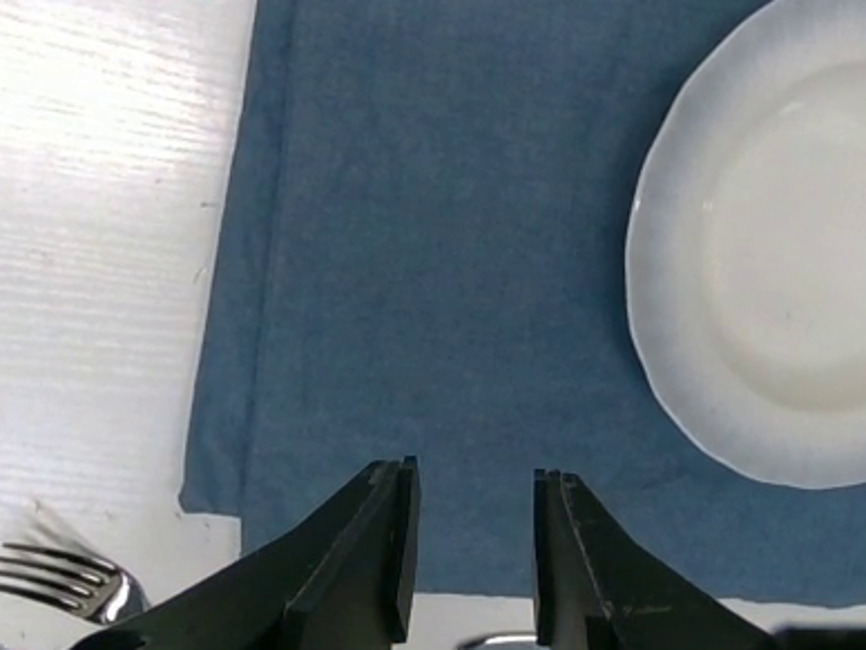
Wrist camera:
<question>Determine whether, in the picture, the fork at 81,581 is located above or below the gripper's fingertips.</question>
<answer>below</answer>
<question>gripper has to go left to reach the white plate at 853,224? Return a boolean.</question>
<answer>false</answer>
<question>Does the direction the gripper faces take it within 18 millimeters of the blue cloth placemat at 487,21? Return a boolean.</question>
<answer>false</answer>
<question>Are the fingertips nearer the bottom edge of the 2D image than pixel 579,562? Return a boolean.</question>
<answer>false</answer>
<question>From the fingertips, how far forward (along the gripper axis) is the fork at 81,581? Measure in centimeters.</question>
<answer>about 7.8 centimeters</answer>
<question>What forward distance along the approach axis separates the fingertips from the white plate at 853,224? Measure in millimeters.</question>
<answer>about 218 millimeters</answer>
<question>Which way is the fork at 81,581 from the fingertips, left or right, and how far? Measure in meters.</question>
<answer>0.164 meters left</answer>
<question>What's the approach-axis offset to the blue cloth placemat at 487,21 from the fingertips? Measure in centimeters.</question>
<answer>about 22.8 centimeters</answer>
